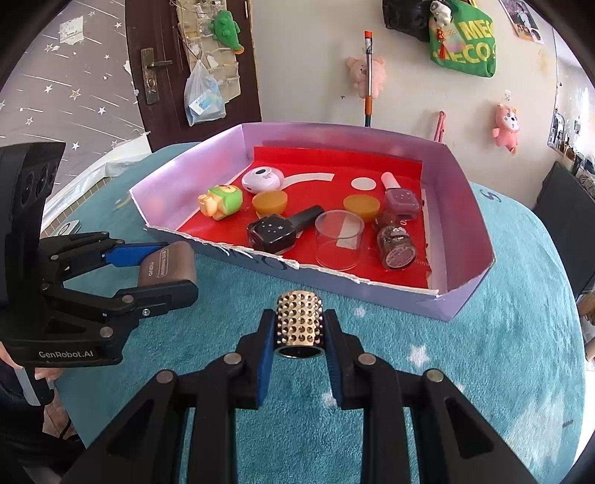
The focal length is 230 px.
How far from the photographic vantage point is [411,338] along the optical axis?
0.446ft

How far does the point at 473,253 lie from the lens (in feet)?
0.39

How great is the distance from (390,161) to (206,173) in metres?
0.25

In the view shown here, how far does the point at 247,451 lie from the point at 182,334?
0.10m

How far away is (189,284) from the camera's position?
0.427 ft

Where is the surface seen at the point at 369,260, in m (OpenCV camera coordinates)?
(0.061, 0.002, 0.187)

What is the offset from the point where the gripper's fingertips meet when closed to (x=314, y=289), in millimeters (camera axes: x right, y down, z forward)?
(11, -13, 43)

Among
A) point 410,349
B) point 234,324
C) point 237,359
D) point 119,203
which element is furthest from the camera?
point 119,203

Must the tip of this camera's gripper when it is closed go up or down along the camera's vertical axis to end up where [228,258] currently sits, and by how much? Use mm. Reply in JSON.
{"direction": "up", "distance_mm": 36}

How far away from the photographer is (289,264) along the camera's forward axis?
0.459 feet

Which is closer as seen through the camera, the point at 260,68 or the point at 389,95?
the point at 389,95

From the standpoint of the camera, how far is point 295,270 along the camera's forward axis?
149 millimetres

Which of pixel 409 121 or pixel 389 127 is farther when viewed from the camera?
pixel 389 127

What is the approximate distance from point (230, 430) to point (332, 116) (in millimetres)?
1351

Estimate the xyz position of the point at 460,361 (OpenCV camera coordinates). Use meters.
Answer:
(0.112, 0.071, 0.117)

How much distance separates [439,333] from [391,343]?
0.04 metres

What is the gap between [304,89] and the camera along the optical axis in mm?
1024

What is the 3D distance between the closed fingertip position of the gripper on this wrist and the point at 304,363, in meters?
0.03

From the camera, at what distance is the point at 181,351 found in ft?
0.46

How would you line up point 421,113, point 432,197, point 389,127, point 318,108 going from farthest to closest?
point 318,108
point 389,127
point 421,113
point 432,197

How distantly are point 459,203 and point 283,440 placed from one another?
8.89 inches

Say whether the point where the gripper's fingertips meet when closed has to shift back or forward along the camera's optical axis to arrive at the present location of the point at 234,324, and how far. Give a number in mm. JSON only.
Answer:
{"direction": "forward", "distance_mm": 26}

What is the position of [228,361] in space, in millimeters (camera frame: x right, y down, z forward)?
(-25, 37, 74)

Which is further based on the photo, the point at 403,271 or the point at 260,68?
the point at 260,68

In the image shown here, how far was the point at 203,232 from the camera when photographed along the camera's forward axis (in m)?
0.23

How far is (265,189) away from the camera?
0.847ft

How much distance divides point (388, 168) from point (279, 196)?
158 millimetres
